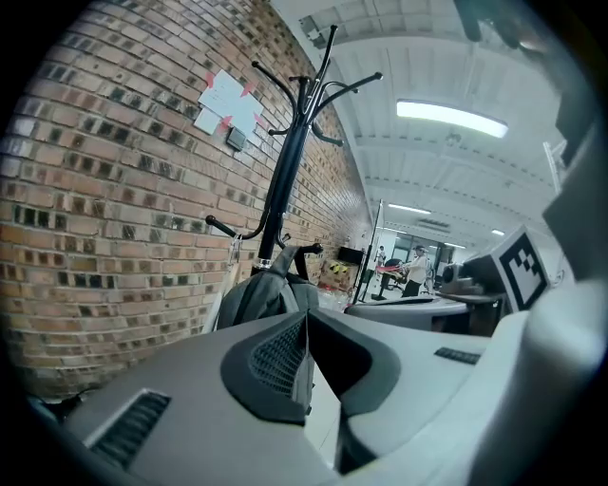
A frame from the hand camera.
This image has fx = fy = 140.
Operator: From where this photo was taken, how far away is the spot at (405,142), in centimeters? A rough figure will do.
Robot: 164 cm or so.
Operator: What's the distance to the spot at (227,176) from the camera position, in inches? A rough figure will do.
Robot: Around 22 in.
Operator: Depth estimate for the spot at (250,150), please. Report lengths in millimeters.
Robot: Looks like 600 mm.
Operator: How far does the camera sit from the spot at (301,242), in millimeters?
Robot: Looks like 1239 mm.
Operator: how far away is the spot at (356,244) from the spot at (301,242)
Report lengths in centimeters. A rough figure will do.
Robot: I get 242 cm.
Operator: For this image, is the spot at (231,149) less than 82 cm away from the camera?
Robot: yes
